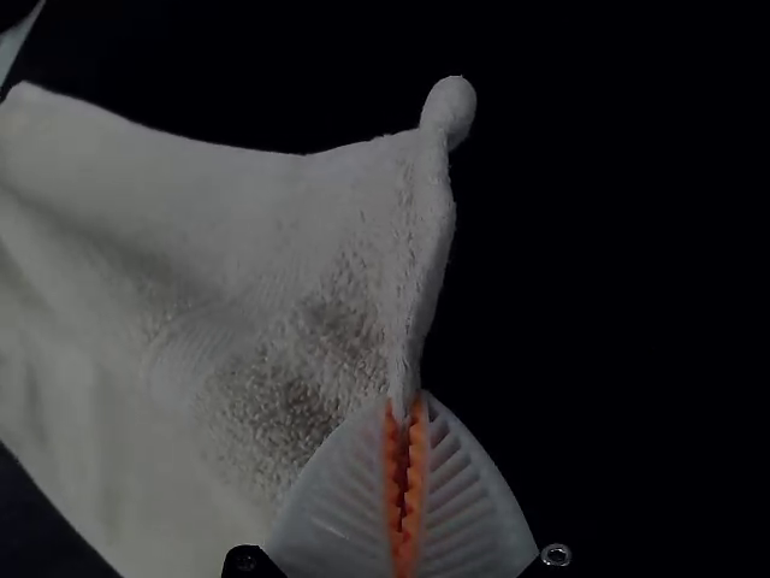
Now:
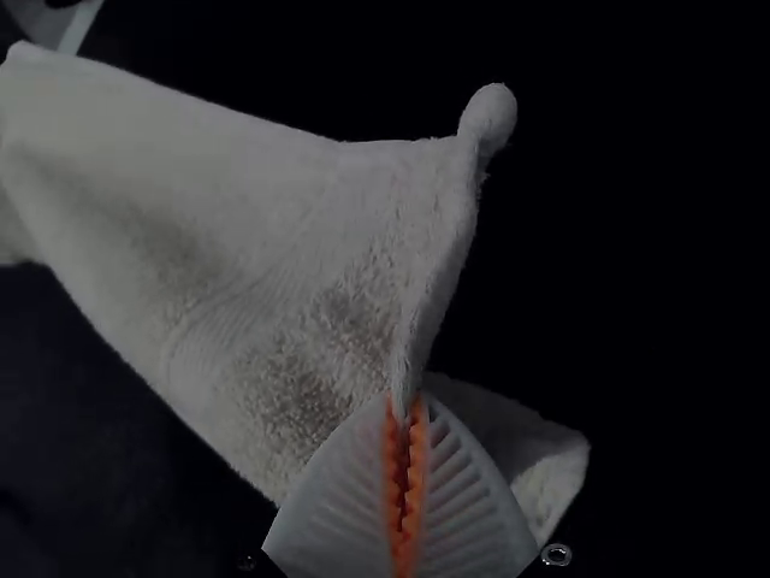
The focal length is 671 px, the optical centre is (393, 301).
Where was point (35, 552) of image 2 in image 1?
out of view
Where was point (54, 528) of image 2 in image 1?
out of view
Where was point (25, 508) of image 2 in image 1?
out of view
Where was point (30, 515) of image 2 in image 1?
out of view
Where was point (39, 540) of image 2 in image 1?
out of view
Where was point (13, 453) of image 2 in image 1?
out of view
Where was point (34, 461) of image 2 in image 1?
out of view
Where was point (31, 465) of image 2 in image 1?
out of view
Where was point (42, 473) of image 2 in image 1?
out of view
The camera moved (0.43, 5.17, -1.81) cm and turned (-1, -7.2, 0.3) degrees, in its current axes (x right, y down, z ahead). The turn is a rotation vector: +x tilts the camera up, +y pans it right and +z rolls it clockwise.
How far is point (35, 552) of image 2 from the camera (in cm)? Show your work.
In image 1: out of view, so can't triangulate
Depth by eye ≈ 41.0 cm
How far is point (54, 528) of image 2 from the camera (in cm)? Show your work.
In image 1: out of view, so can't triangulate
Depth by eye ≈ 39.4 cm
